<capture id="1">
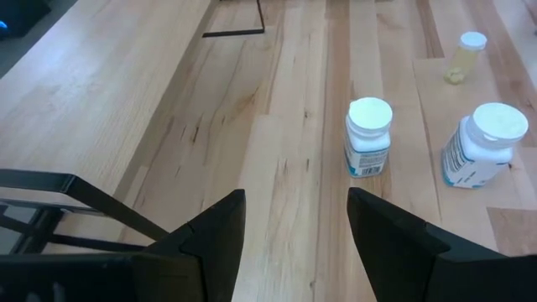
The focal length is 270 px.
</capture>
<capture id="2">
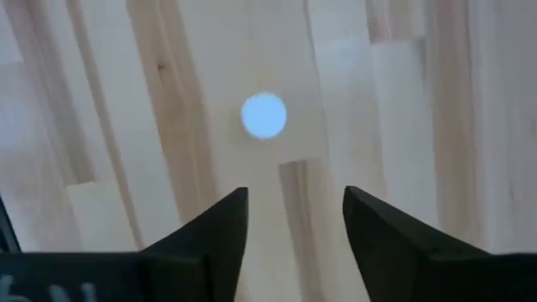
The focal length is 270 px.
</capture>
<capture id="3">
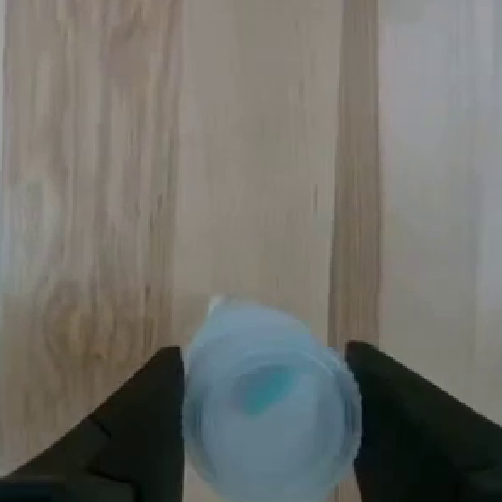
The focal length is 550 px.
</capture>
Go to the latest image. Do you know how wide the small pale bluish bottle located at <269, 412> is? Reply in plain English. To fit around the small pale bluish bottle located at <269, 412>, the fingers should spread 3.4 centimeters.
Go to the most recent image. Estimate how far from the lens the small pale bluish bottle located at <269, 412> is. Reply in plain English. From the look of it, the small pale bluish bottle located at <269, 412> is 9.1 centimeters from the camera.
